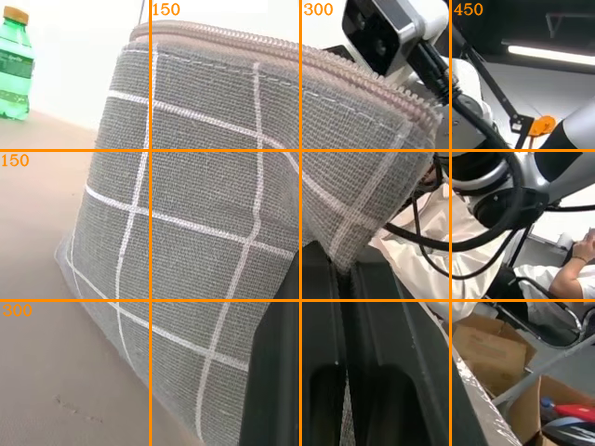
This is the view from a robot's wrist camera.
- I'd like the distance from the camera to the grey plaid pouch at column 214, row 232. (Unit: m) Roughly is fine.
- Along the camera's viewing axis, the grey plaid pouch at column 214, row 232 is 0.11 m out.
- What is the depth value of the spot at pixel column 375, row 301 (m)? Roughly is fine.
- The depth of the spot at pixel column 375, row 301 is 0.07 m.
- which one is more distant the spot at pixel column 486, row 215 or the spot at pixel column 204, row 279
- Ranking the spot at pixel column 486, row 215 and the spot at pixel column 204, row 279 by depth, the farther comes out as the spot at pixel column 486, row 215.
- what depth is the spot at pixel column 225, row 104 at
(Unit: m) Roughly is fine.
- The distance between the lens and the spot at pixel column 225, row 104 is 0.11 m.
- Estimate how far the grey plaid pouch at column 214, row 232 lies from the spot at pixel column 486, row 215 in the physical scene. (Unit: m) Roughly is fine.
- A straight line from the spot at pixel column 486, row 215 to the grey plaid pouch at column 214, row 232 would be 0.32 m long.
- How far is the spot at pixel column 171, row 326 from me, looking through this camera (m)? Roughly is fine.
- From the lens, the spot at pixel column 171, row 326 is about 0.12 m away.
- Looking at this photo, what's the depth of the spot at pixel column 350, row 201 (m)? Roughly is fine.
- The spot at pixel column 350, row 201 lies at roughly 0.08 m from the camera.
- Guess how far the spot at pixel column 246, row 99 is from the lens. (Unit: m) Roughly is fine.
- The distance between the lens and the spot at pixel column 246, row 99 is 0.10 m.
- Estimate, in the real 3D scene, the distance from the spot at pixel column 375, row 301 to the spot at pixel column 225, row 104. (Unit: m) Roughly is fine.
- distance from the spot at pixel column 375, row 301 to the spot at pixel column 225, row 104 is roughly 0.07 m
